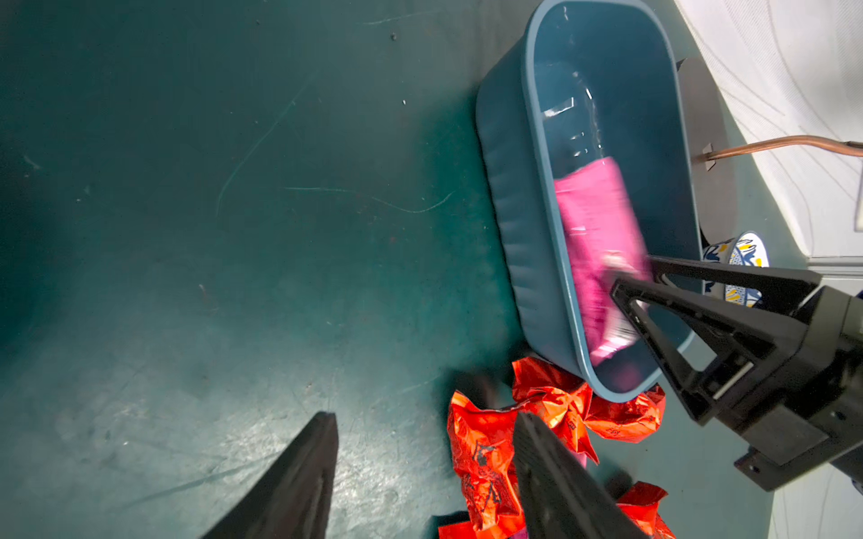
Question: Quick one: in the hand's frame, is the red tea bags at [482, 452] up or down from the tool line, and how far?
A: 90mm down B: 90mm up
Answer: A

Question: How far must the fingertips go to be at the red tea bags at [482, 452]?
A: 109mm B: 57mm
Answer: A

